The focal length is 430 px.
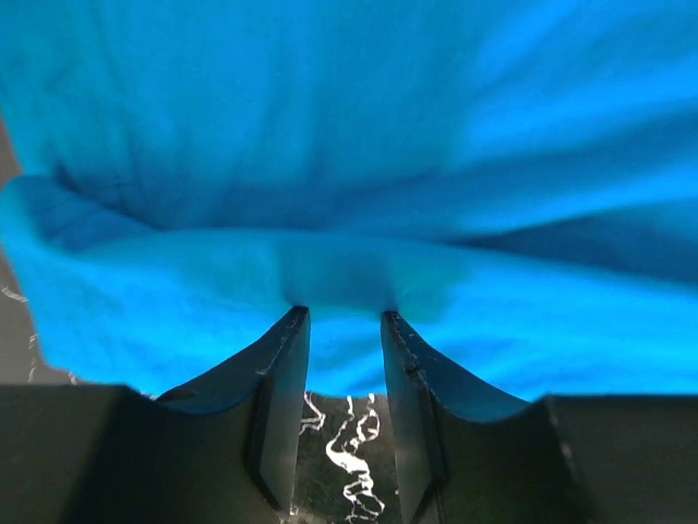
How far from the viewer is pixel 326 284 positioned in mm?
143

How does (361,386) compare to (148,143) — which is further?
(361,386)

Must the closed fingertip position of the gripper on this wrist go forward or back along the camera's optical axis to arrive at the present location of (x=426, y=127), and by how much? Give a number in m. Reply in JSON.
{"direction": "back", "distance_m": 0.028}

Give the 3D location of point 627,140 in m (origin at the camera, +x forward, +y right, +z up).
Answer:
(0.120, 0.079, 0.036)

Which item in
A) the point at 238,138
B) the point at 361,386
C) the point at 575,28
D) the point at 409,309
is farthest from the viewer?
the point at 361,386

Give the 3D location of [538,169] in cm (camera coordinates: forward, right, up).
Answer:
(12.5, 5.5, 2.8)

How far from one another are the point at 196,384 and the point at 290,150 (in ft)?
0.247

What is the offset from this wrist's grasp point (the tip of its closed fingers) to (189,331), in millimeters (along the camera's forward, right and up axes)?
(7, -58, -5)

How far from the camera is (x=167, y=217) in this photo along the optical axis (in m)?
0.143

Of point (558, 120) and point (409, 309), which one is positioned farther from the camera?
point (409, 309)

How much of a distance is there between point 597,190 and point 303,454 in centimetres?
19.6

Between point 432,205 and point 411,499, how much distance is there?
3.16 inches

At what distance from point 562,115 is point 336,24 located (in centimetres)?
6.6

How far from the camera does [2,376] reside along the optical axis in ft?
0.688

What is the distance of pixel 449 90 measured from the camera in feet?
0.376

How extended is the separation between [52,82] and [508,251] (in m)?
0.147

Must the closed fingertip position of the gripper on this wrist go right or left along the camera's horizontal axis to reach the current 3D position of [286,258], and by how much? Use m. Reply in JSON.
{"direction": "left", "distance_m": 0.019}

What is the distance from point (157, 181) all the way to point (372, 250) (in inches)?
2.89

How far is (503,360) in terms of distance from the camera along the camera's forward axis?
0.561ft

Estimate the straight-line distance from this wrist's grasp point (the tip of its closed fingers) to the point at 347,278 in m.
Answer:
0.016

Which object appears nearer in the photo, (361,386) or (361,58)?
(361,58)

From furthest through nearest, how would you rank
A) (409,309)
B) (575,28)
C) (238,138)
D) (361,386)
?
(361,386) > (409,309) > (238,138) > (575,28)

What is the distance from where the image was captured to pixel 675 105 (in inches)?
4.52

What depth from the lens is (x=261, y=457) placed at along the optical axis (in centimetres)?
8.0

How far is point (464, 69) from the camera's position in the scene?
11.1 cm

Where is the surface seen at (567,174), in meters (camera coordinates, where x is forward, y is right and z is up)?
(0.124, 0.064, 0.027)

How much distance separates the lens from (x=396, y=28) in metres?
0.107
